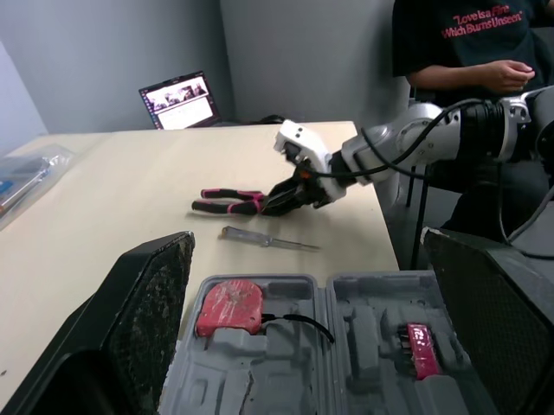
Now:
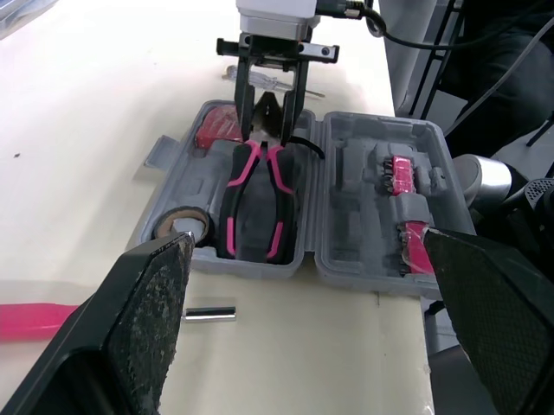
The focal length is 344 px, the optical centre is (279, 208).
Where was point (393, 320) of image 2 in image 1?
out of view
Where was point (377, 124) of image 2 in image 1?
[383, 281]
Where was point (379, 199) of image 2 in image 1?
[403, 382]
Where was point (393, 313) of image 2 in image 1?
out of view
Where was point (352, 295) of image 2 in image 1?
out of view
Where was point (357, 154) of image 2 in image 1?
[368, 325]
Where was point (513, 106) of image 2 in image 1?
[511, 195]
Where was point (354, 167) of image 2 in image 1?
[367, 343]
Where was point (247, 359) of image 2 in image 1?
out of view
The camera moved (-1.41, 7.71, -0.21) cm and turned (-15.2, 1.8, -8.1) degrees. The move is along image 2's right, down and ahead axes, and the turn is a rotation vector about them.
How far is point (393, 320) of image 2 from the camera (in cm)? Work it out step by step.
Same point in image 1: out of view, so can't triangulate
Estimated depth ≈ 22.2 cm
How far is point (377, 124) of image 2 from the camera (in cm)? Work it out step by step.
Same point in image 1: (383, 281)
Lens distortion: small
Without the rotation = (383, 281) rotated by (15.2, -1.8, 8.1) degrees = (364, 201)
Parallax in y = 201 - 124 = 77 px
Pixels from centre = 201 - 208 = -7 px
Depth = (focal length × move down - pixels from centre × move ahead) / parallax = (344 × 7.71 - (-7) × (-0.21)) / 77 = (2652.24 - 1.47) / 77 = 2650.77 / 77 = 34.4 cm
